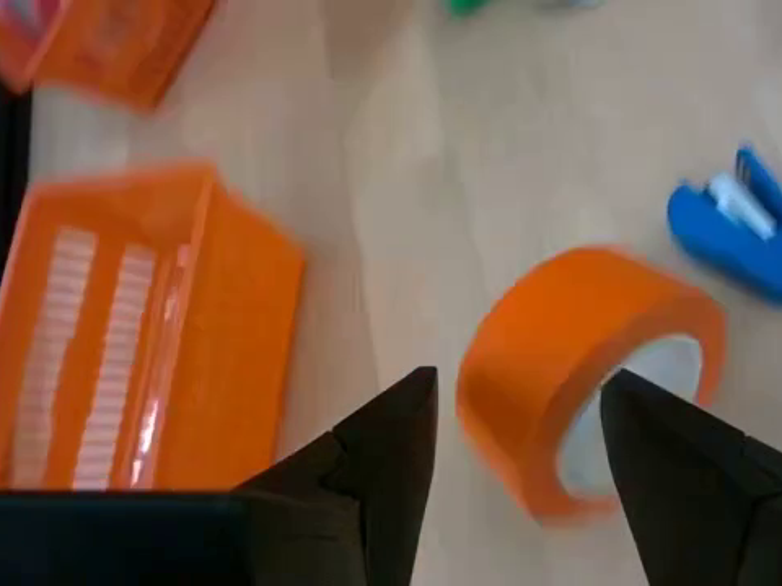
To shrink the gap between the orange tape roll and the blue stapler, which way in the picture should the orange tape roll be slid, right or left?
right
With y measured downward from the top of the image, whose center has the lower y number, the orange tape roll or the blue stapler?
the blue stapler
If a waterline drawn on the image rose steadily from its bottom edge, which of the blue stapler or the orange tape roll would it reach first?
the orange tape roll
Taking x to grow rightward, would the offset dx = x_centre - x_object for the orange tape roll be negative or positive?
negative
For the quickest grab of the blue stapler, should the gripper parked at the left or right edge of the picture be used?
right
